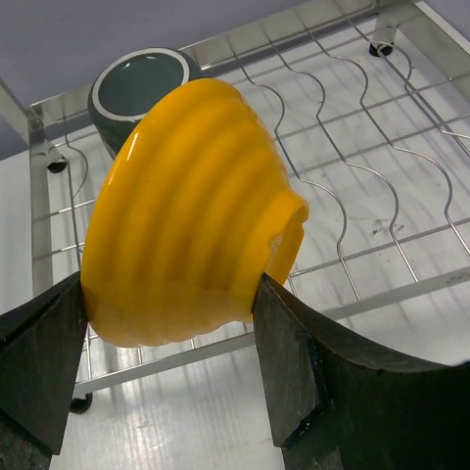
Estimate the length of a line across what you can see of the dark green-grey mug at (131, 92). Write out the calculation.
Real span ≈ 8.0 cm
Endpoints: (95, 126), (178, 50)
Span in pixels = √((178 - 95)² + (126 - 50)²) = 113 px
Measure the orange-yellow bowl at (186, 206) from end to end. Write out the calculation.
Real span ≈ 10.2 cm
Endpoints: (142, 344), (251, 108)
Span in pixels = √((251 - 142)² + (344 - 108)²) = 260 px
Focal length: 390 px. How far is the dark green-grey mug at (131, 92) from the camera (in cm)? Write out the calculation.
Distance from the camera = focal length · real span / span in pixels = 390 · 8.0 / 113 = 27.6 cm
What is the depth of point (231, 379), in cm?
29.2
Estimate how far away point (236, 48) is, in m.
0.398
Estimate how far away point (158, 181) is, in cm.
12.1
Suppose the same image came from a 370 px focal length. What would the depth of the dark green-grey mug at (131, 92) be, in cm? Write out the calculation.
Distance from the camera = focal length · real span / span in pixels = 370 · 8.0 / 113 = 26.2 cm
